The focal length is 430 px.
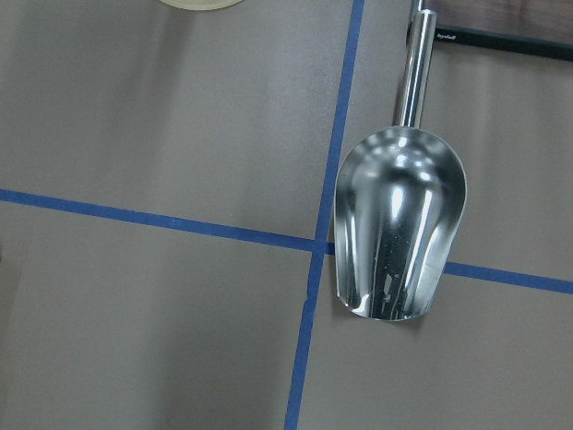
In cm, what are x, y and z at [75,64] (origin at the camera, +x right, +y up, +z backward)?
(-19.0, 13.6, -38.5)

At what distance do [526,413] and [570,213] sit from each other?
0.526 feet

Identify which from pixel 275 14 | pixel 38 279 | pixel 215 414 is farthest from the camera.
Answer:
pixel 275 14

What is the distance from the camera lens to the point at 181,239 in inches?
13.82

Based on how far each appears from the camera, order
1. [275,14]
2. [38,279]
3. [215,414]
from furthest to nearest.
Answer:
[275,14]
[38,279]
[215,414]

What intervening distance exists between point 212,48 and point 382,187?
20.0 centimetres

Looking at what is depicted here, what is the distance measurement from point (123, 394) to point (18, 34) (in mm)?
333

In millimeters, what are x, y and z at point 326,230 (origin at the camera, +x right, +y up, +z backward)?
(32, -12, -348)

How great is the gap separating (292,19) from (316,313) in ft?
0.850

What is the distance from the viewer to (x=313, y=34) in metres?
0.381

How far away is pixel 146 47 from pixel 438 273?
0.316 metres

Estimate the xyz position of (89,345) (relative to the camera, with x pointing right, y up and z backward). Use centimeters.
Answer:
(-15.5, -10.3, -33.8)

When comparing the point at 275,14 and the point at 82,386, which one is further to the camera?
the point at 275,14

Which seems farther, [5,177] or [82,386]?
[5,177]

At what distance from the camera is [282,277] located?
1.125 feet

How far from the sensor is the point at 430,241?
31.5 cm

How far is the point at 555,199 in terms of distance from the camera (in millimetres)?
345

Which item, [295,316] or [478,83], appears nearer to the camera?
[295,316]

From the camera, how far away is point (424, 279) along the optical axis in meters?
0.316

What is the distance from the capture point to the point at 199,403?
327 millimetres

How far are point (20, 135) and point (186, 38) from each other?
16.8cm

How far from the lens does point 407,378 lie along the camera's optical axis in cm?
32.5

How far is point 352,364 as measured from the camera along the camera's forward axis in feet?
1.077
